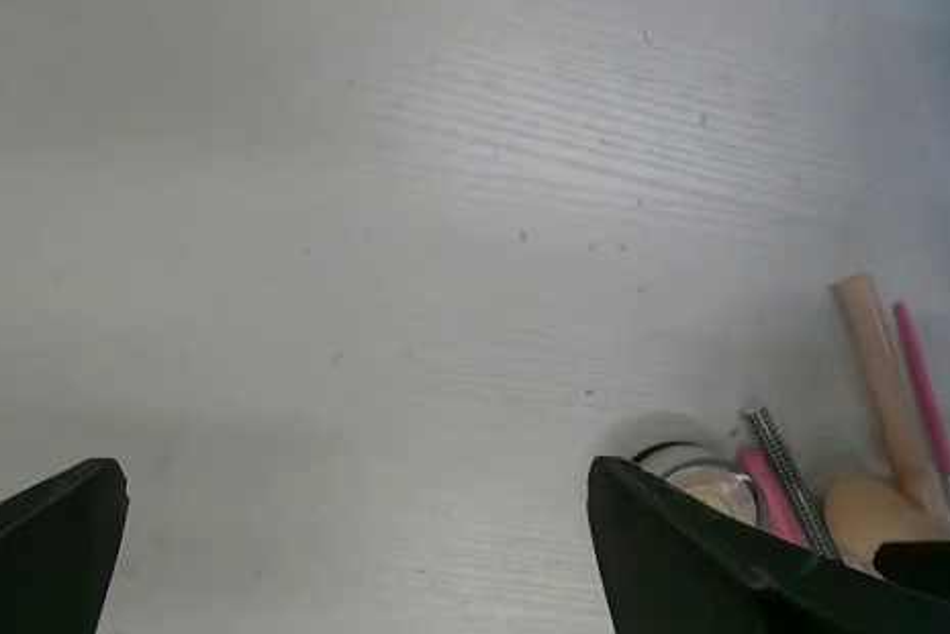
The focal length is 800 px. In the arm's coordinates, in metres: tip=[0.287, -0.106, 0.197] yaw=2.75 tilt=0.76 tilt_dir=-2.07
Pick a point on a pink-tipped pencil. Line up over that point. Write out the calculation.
Pink-tipped pencil: pixel (918, 369)
Going straight down, the gripper lands at: (322, 364)
Gap right in the picture ≈ 0.269 m
Gap up in the picture ≈ -0.007 m
Picture right, in the arm's axes = (cos(yaw), sin(yaw)) = (cos(2.75), sin(2.75)) = (-0.924, 0.382)
Picture up, in the arm's axes = (-sin(yaw), cos(yaw)) = (-0.382, -0.924)
Move = gap right × picture right + gap up × picture up = 0.269 × (-0.924, 0.382) + (-0.007) × (-0.382, -0.924) = (-0.246, 0.109) m
New position = tip + move = (0.287, -0.106) + (-0.246, 0.109) = (0.041, 0.003) m
Distance to move = √((-0.246)² + 0.109²) = 0.269 m
Already lined up (within 0.02 m)? 0.269 ≥ 0.02, so no
